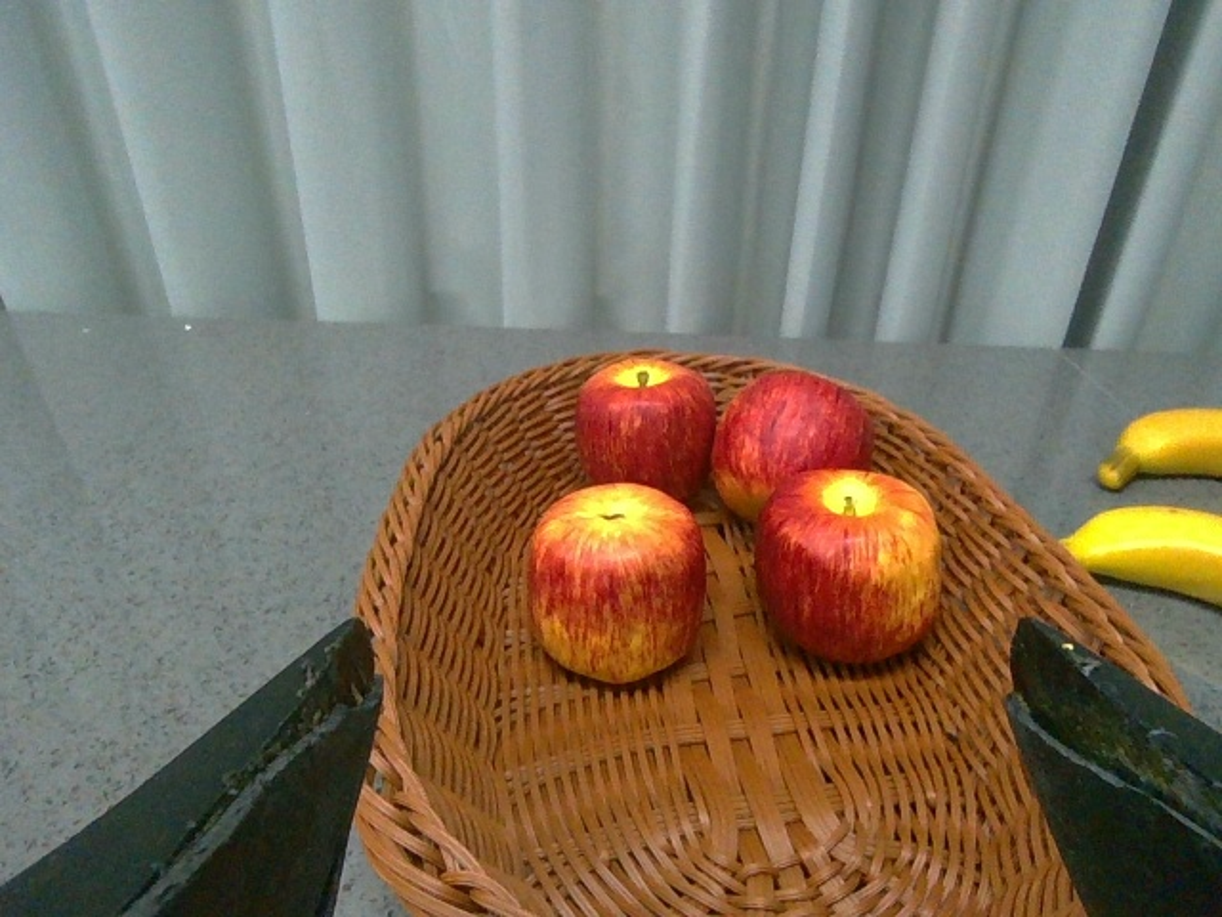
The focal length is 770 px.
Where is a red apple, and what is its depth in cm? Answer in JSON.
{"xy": [646, 411], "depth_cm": 33.7}
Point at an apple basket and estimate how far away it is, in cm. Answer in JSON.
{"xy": [766, 778], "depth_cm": 24.8}
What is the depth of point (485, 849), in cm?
19.4
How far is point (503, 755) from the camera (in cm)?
25.3
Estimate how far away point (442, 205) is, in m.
0.652
